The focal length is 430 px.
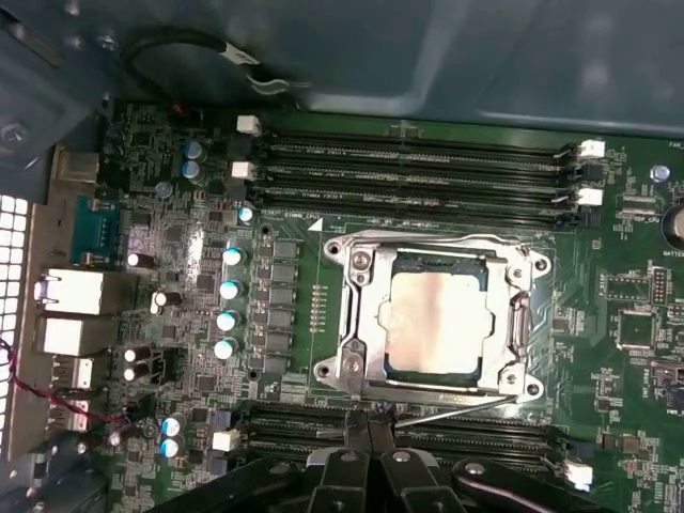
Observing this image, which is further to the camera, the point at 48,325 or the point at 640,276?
the point at 640,276

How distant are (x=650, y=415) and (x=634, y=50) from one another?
0.155 metres

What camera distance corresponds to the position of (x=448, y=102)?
182mm

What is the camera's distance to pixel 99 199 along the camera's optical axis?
7.78 inches

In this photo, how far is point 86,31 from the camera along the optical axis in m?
0.139

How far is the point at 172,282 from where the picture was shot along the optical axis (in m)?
0.197

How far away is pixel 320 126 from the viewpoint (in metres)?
0.199

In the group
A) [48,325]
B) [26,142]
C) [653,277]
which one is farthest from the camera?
[653,277]

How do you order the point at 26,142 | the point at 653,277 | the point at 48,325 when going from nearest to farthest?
the point at 26,142 → the point at 48,325 → the point at 653,277

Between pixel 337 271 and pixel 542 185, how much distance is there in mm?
102

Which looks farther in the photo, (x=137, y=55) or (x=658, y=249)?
(x=658, y=249)

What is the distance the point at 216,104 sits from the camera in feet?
0.653

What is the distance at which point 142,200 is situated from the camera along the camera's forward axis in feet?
0.655

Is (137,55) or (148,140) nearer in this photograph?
(137,55)

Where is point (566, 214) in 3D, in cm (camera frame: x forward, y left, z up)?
(18.5, -9.9, 2.1)

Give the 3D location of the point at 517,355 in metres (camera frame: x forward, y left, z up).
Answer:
(0.187, -0.078, -0.041)

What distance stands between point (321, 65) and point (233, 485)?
146 millimetres

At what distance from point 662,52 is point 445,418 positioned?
0.157 m

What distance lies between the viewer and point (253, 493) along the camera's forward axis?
0.093m

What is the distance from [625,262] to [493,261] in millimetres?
64

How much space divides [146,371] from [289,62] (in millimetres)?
146

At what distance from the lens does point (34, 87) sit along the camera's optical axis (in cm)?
12.8

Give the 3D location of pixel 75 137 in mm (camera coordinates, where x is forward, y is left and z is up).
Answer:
(180, 114, 54)
